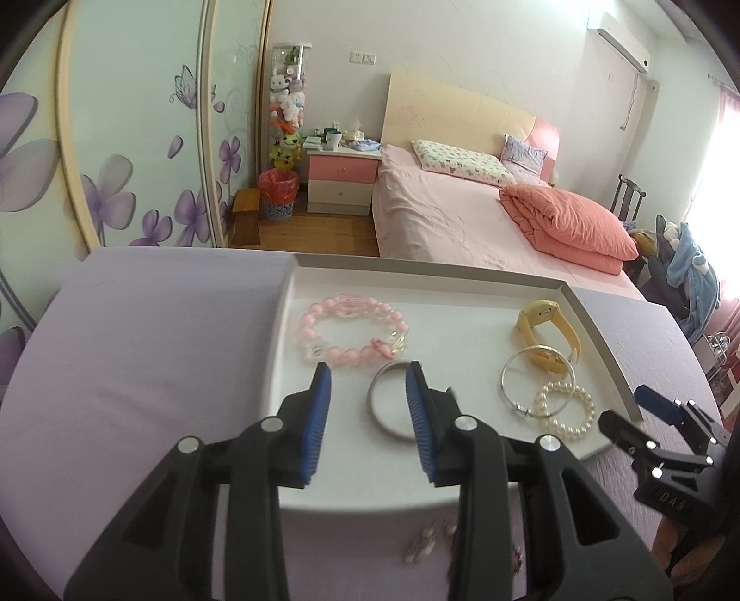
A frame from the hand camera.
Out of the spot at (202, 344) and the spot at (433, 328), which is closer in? spot at (202, 344)
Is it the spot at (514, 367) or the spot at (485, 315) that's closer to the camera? spot at (514, 367)
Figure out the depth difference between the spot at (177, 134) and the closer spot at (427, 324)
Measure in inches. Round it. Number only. 20
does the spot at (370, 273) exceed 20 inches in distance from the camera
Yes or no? No
